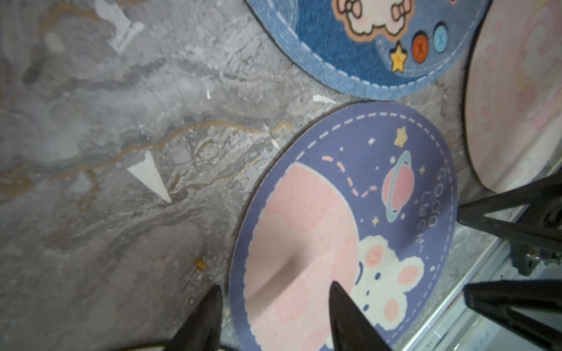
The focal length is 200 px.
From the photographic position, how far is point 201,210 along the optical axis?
0.084 m

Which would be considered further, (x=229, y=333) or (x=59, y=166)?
(x=229, y=333)

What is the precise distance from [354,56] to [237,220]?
0.302 ft

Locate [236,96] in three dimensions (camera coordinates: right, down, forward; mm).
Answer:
(-17, -31, 80)

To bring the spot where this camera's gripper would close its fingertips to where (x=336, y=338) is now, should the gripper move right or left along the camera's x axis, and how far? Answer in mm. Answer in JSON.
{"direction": "right", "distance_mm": 25}

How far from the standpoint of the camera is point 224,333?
0.100 m

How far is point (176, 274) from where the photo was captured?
0.280ft

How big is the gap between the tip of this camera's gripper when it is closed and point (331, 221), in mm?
44

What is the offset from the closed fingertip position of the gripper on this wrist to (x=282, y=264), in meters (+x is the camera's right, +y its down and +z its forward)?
(0.003, -0.007, 0.009)

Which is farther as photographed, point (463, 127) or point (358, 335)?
point (463, 127)

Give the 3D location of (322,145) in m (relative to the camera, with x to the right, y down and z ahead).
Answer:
(0.023, -0.015, 0.099)

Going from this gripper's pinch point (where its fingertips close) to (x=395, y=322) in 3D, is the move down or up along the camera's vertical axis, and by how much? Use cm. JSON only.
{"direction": "down", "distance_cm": 5.6}

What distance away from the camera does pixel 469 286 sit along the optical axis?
111 mm

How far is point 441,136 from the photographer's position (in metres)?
0.131

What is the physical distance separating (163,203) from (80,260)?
0.110ft

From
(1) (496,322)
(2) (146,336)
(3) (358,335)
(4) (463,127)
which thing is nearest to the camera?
(3) (358,335)

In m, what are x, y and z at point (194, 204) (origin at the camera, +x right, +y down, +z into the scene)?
(-0.035, 0.011, 0.083)

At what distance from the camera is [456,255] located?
16.8 centimetres

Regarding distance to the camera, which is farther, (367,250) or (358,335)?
(367,250)

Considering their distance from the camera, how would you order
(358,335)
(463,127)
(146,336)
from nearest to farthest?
(358,335), (146,336), (463,127)

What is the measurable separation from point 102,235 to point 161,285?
3.0cm

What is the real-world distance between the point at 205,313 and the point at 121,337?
4.2cm

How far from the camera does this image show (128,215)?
0.075 meters

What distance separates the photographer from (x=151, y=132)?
0.238 feet

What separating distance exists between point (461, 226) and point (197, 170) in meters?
0.206

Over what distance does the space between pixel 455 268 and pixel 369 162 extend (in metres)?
0.145

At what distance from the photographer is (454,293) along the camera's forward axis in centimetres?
18.1
